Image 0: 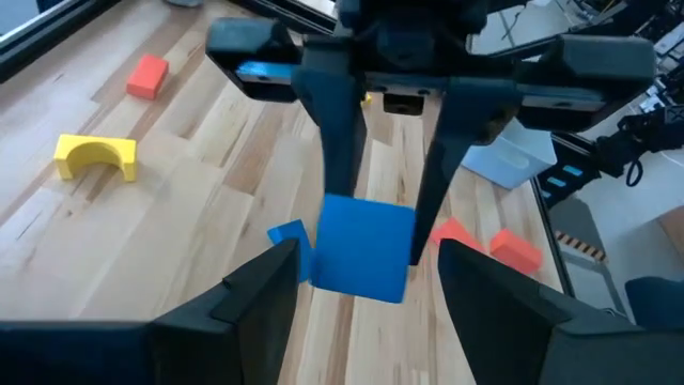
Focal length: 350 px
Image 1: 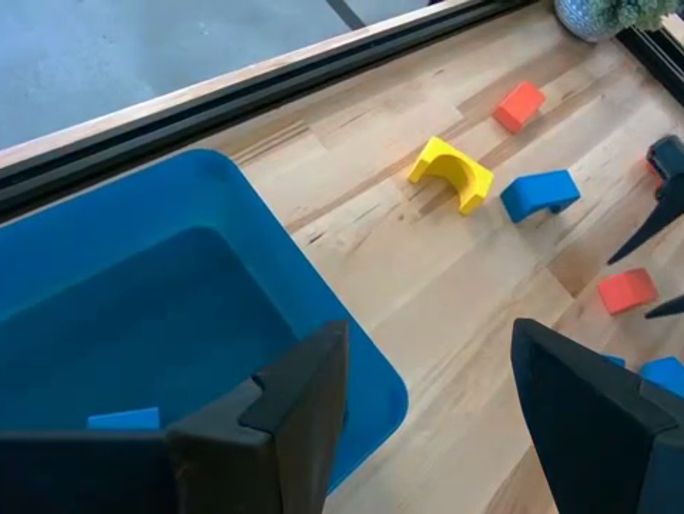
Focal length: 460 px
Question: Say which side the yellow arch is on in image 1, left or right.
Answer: right

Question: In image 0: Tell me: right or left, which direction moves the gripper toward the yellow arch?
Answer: left

